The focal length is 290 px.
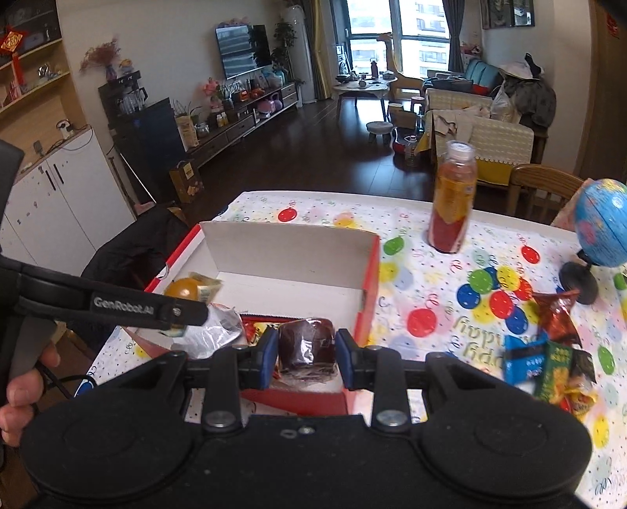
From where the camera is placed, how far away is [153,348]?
0.293m

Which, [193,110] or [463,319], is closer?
[463,319]

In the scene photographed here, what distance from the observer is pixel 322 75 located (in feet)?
12.886

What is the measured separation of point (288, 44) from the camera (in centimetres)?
339.7

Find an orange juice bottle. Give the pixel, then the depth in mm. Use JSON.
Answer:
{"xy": [452, 199], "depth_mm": 394}

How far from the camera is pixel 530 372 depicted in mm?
261

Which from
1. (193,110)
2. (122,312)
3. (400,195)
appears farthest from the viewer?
(193,110)

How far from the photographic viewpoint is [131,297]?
0.125m

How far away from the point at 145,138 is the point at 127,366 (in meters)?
2.026

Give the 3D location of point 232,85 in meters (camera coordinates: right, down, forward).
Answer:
(-0.903, -2.177, 2.932)

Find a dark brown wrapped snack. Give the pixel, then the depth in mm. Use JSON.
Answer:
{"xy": [308, 345], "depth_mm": 136}

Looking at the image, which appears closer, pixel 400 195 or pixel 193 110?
pixel 400 195

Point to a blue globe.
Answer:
(602,227)

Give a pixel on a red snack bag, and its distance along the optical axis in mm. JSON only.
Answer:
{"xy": [255, 325], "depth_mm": 352}

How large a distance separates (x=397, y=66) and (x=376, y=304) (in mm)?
4702

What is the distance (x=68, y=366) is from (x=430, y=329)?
1.860 m

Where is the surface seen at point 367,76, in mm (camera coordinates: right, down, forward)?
(817, -2604, 3328)

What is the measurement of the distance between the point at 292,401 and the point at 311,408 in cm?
2.1

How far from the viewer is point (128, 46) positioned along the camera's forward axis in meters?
1.554

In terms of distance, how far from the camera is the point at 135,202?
2.144 meters

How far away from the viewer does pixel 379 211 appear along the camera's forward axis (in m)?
0.569

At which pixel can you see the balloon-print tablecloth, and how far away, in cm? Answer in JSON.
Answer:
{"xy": [431, 289], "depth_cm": 41.1}

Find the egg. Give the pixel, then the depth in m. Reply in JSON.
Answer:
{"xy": [182, 289], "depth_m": 0.218}
